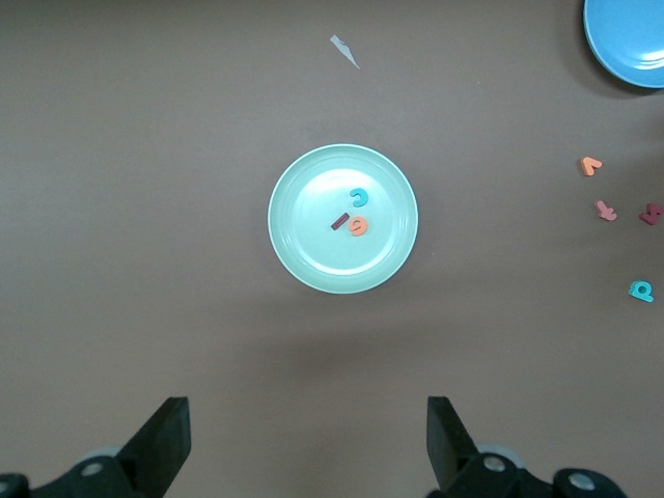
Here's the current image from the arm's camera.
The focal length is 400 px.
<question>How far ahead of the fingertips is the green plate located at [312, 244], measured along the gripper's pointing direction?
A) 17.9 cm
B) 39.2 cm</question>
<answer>B</answer>
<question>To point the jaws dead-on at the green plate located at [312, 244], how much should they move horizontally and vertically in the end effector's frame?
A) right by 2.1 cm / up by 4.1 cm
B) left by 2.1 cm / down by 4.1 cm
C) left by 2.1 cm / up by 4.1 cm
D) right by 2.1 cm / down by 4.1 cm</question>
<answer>C</answer>
